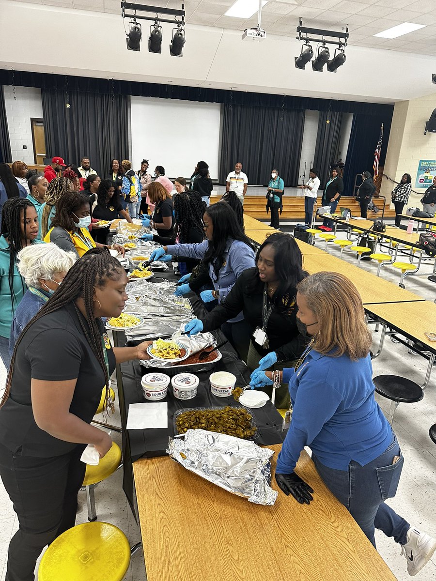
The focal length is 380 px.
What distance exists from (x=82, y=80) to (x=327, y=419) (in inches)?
414

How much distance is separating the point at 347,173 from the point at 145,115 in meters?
7.06

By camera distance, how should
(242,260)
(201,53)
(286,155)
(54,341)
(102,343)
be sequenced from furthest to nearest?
(286,155)
(201,53)
(242,260)
(102,343)
(54,341)

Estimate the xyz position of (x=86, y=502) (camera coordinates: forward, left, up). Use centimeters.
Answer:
(205, 70, -113)

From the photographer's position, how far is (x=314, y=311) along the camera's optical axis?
4.26 ft

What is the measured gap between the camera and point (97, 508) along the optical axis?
6.72 feet

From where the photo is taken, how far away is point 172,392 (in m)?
1.79

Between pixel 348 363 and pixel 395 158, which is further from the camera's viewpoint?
pixel 395 158

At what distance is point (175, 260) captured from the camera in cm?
385

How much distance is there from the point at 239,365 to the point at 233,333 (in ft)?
2.18

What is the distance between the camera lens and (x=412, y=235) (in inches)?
248

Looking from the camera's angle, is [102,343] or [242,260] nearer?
[102,343]

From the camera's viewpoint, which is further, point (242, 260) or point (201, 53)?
point (201, 53)

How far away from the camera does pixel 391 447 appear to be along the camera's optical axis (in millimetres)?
1386

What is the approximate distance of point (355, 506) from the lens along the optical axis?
4.47 ft

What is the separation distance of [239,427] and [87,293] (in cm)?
77

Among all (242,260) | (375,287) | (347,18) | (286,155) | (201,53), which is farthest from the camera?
(286,155)

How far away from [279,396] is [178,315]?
0.84 meters

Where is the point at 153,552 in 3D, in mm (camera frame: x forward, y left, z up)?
(1094, 183, -745)

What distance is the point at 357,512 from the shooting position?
54.1 inches

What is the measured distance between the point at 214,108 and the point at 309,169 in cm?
387

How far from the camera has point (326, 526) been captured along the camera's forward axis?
1209mm

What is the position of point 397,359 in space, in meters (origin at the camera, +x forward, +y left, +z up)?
(3.81, -1.79, -0.69)
